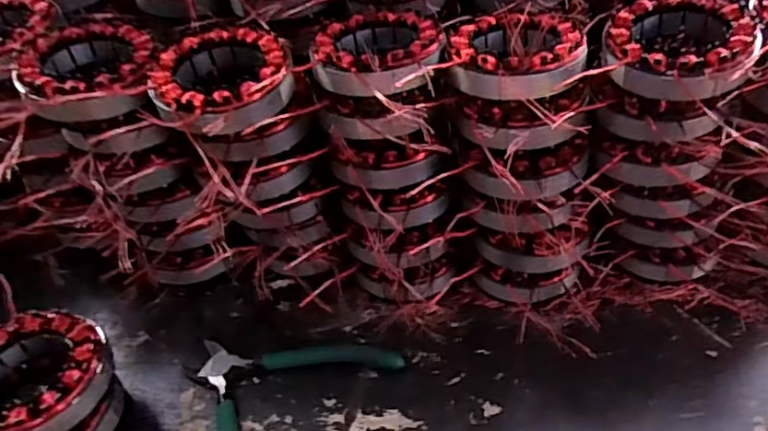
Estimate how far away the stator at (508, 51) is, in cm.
37.8
